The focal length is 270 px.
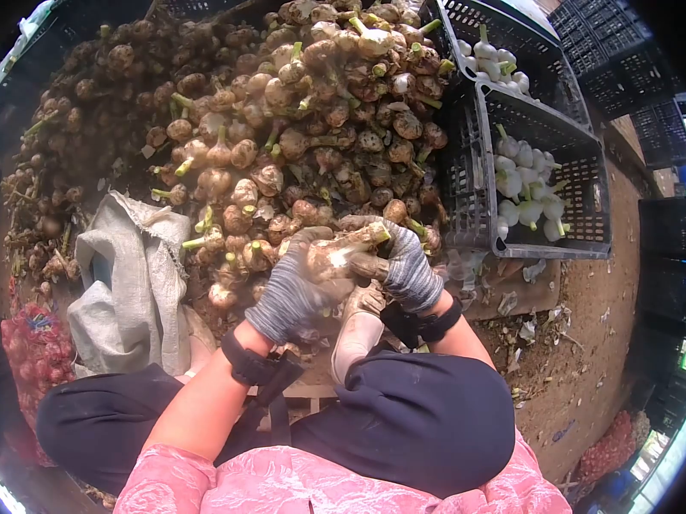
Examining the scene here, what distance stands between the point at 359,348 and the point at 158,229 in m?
0.44

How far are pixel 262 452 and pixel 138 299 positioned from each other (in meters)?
0.34

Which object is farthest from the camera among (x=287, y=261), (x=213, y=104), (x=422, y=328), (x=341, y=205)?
(x=341, y=205)

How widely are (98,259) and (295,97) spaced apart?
547 mm

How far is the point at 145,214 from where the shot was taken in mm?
406

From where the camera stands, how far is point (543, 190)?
501 mm

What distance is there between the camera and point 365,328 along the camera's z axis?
0.48 m

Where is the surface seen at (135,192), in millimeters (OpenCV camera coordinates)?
(-473, -159, 458)

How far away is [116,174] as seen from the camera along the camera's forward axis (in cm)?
43.1

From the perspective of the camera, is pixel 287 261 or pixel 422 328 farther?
pixel 422 328

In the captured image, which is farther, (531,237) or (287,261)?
(531,237)

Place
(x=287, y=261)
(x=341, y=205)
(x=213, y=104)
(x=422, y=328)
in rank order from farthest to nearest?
(x=341, y=205) > (x=213, y=104) > (x=422, y=328) > (x=287, y=261)

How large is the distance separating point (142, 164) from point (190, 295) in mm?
331

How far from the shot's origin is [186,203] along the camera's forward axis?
18.31 inches

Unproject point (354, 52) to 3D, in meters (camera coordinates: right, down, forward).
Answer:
(0.024, -0.329, 0.330)

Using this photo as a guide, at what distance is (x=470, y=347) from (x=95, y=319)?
2.166 feet

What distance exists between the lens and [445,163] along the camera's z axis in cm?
50.1

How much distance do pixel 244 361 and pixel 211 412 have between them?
0.07 meters

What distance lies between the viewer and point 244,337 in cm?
24.0

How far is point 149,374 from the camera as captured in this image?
320mm

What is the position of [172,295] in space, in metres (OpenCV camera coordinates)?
(-0.297, 0.064, 0.390)

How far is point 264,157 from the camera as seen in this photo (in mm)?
436

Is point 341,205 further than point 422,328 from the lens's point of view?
Yes
